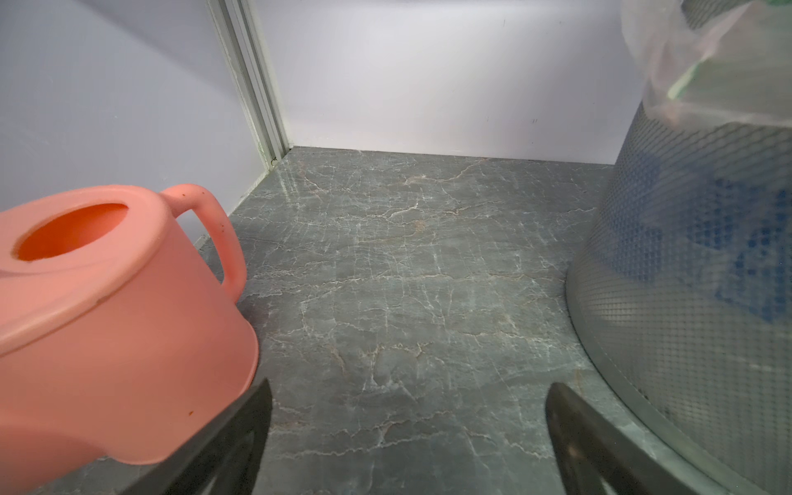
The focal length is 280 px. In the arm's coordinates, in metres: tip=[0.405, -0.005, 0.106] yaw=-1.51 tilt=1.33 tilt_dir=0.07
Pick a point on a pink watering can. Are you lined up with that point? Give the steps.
Pink watering can: pixel (130, 346)
Where the gripper would land if lowered straight down: (402, 474)
Offset right in the picture ≈ -0.114 m
Offset up in the picture ≈ 0.023 m
Picture right, in the arm's axes = (cos(yaw), sin(yaw)) = (cos(-1.51), sin(-1.51)) = (0.061, -0.998)
Picture up, in the arm's axes = (-sin(yaw), cos(yaw)) = (0.998, 0.061)
Move = offset right × picture right + offset up × picture up = -0.114 × (0.061, -0.998) + 0.023 × (0.998, 0.061) = (0.016, 0.115) m
Goal = tip + move = (0.405, -0.005) + (0.016, 0.115) = (0.421, 0.110) m
Length of the move = √(0.016² + 0.115²) = 0.116 m
Lined up (within 0.02 m)? 0.116 ≥ 0.02, so no
